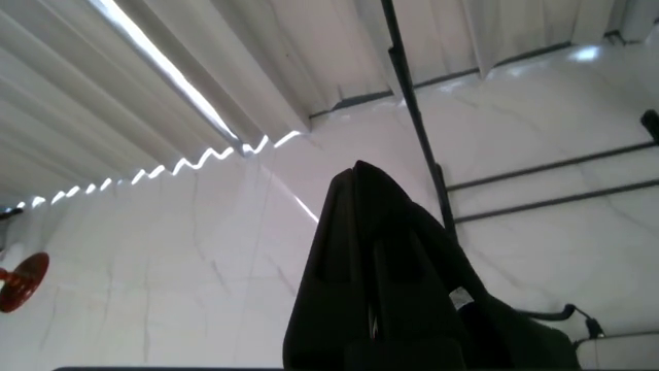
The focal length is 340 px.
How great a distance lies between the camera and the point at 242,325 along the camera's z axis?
1345mm

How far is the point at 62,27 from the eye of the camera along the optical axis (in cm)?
136.4

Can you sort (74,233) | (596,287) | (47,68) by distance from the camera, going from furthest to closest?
1. (74,233)
2. (47,68)
3. (596,287)

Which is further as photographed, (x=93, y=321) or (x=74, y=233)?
(x=74, y=233)

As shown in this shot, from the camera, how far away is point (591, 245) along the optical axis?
3.388 feet

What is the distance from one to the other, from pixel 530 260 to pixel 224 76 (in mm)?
1394

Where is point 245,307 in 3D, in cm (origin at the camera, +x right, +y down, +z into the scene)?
(-33.7, 49.6, 138.5)

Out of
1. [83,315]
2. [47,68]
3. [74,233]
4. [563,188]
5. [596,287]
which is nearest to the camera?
[596,287]

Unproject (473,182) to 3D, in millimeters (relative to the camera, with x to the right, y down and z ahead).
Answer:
(562, -17, 1293)

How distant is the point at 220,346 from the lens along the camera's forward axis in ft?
4.352

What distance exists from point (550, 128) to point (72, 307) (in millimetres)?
2469

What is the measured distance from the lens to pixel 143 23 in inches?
49.73

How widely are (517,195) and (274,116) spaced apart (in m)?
1.174

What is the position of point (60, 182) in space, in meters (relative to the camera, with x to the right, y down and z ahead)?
(-1.877, -0.033, 2.337)

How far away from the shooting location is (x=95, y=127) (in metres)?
1.847

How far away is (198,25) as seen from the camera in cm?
130.3

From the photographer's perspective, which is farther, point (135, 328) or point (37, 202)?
point (37, 202)

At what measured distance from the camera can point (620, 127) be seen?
1187 millimetres

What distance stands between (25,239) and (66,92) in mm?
1428

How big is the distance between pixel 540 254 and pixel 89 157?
2.424 m

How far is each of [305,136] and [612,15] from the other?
1.404 meters

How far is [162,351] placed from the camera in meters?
1.418

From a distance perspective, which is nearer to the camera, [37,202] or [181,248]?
[181,248]
